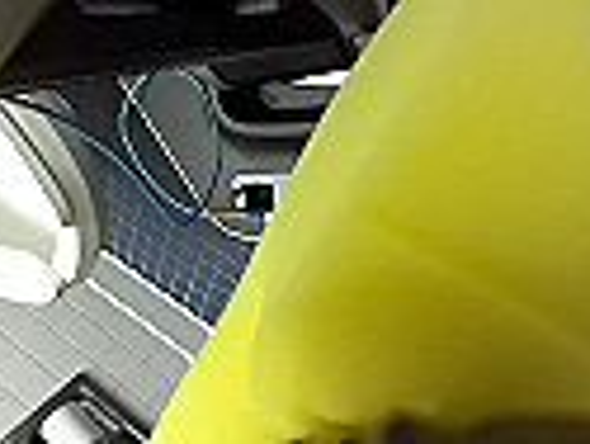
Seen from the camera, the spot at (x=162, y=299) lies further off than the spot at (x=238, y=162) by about 0.608 m.
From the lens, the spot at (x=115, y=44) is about 0.148 m away.
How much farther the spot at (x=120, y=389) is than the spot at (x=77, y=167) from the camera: 0.393 m.
